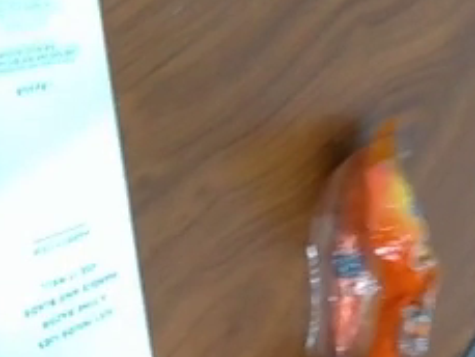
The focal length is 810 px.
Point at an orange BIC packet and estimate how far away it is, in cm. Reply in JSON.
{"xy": [370, 254], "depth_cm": 37.4}
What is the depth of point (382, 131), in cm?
37.0
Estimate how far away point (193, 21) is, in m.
0.304
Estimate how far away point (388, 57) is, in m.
0.417
